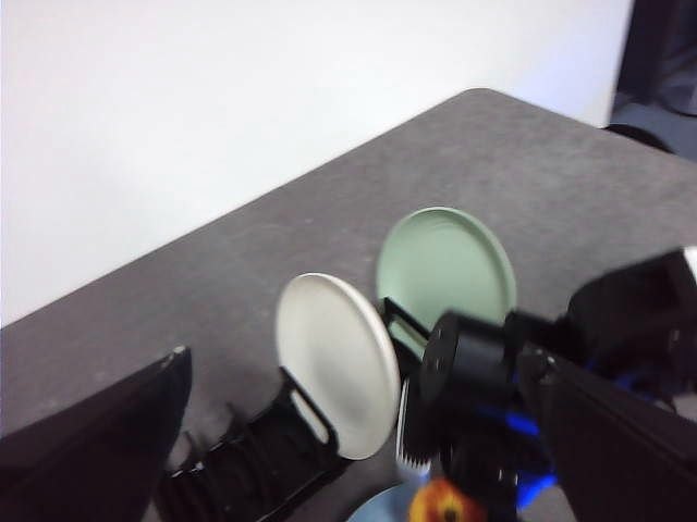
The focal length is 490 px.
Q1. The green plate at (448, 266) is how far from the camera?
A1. About 61.4 centimetres from the camera.

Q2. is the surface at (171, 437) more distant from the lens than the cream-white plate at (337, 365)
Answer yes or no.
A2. No

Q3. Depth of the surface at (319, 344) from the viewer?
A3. 57.4 centimetres or so.

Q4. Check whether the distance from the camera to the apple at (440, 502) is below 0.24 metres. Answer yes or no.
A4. No

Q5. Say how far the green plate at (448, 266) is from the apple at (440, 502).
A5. Around 31.8 centimetres, point to point.

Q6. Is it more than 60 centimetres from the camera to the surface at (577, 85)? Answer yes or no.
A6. Yes

